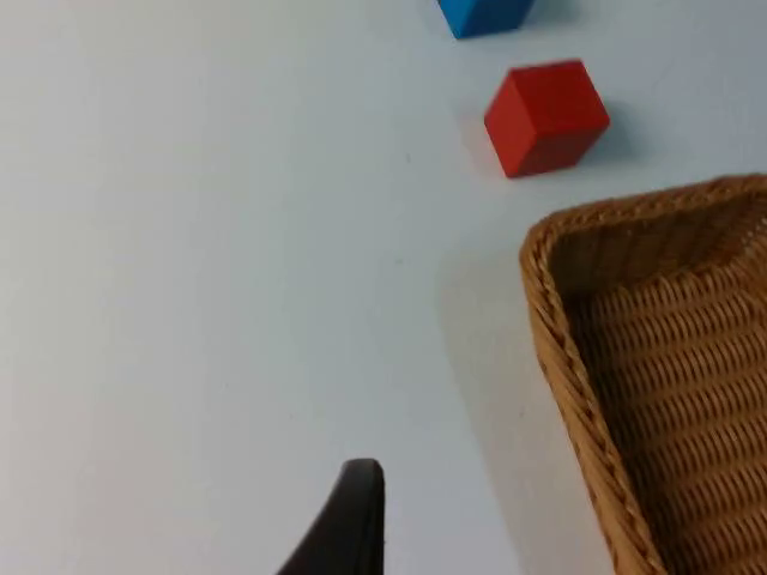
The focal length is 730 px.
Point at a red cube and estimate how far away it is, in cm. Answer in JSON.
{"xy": [547, 116], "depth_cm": 44.0}
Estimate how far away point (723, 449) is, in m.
0.419
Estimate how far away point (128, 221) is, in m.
0.420
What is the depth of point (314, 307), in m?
0.416
